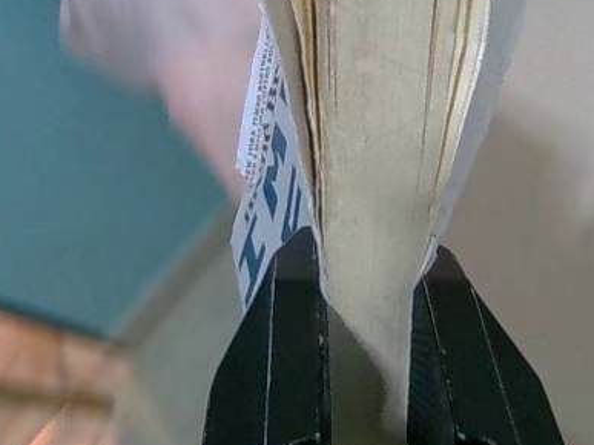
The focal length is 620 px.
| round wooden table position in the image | No round wooden table in this image |
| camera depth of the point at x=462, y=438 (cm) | 6.7 |
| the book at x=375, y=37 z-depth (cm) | 7.4 |
